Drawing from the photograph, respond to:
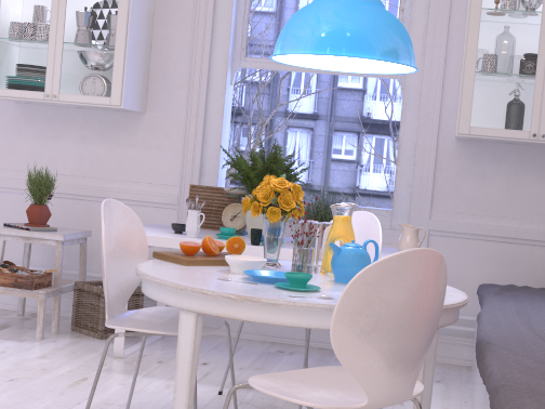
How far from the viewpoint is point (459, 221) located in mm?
5286

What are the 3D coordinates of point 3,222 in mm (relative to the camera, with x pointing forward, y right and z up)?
(5809, -1619, -108)

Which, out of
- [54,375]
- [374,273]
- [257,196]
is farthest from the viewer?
[54,375]

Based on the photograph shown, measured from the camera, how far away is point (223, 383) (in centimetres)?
414

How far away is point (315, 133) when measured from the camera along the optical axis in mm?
8803

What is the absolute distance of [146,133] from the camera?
562 cm

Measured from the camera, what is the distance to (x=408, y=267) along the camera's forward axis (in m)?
2.34

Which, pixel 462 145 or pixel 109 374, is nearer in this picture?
pixel 109 374

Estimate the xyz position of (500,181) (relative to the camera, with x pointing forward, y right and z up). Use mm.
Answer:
(5246, 1251, 128)

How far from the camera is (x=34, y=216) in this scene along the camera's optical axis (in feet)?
17.1

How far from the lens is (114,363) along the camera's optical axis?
4577 millimetres

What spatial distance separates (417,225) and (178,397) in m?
2.68

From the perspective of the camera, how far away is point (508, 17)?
190 inches

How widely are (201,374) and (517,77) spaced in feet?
7.08

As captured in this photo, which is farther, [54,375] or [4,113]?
[4,113]

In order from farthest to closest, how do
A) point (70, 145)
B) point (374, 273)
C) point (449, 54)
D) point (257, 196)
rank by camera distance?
point (70, 145) → point (449, 54) → point (257, 196) → point (374, 273)

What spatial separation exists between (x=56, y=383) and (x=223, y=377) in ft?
2.59

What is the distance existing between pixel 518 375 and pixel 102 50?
3.30 meters

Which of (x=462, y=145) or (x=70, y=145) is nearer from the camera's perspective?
(x=462, y=145)

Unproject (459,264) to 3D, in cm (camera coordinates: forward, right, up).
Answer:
(530, 103, -33)

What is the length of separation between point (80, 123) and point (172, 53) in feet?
2.28

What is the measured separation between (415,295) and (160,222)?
3.40 m

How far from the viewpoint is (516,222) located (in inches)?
206
